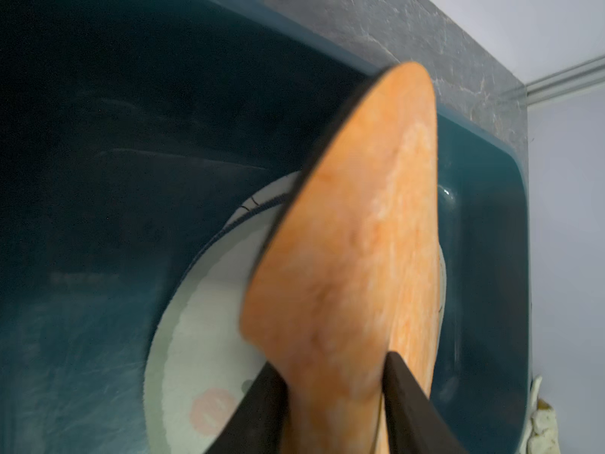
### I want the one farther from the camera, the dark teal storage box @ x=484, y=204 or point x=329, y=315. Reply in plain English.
The dark teal storage box @ x=484, y=204 is farther.

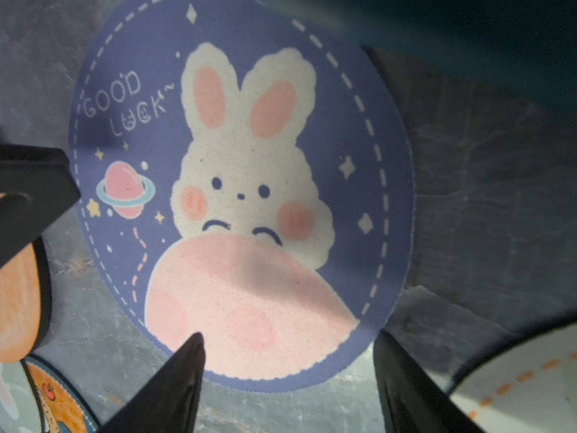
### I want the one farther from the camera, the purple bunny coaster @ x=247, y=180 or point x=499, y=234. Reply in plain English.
The purple bunny coaster @ x=247, y=180 is farther.

